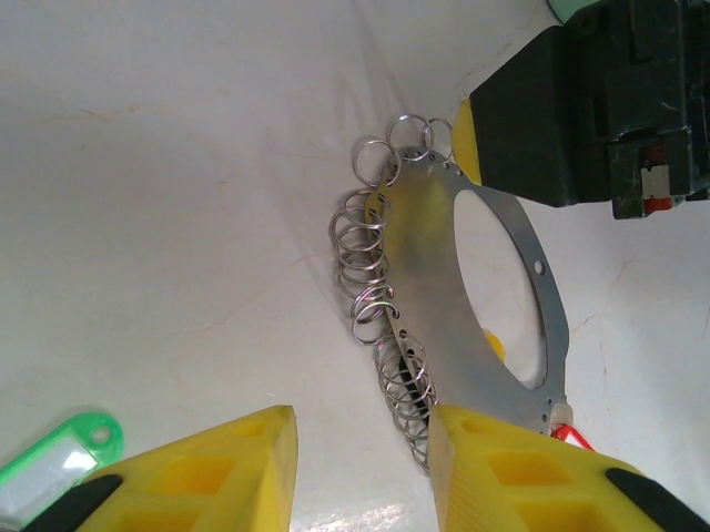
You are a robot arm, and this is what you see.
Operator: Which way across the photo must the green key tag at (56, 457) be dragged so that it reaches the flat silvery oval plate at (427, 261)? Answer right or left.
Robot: Right.
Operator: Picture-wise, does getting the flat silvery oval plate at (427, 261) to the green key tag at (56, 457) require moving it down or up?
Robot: Down.
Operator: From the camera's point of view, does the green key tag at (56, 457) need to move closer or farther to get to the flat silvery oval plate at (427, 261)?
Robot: Farther.
